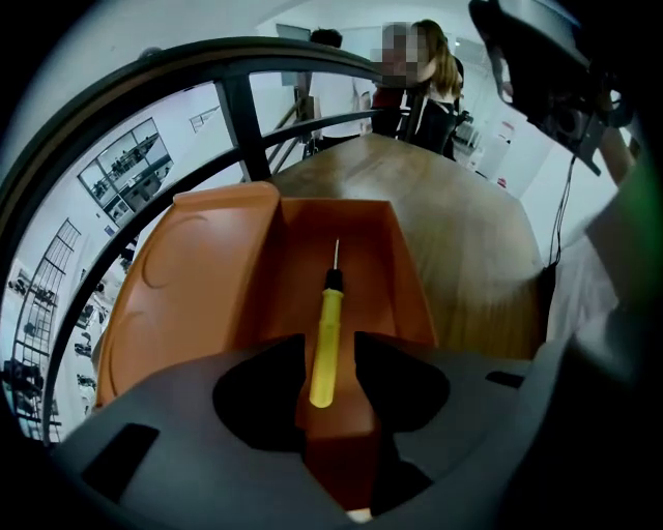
The scene depth at the spot at pixel x=410, y=207 is 24 centimetres.
In camera coordinates, the spot at pixel x=442, y=233 has a depth of 21 centimetres.
Looking through the camera, the spot at pixel x=407, y=235 is about 21 centimetres away.
From the lens, the spot at pixel x=309, y=219 is about 18 centimetres away.
From the lens, the spot at pixel x=468, y=198 is about 27 centimetres away.
Measured from the camera, the spot at pixel x=438, y=166 is 34 centimetres away.
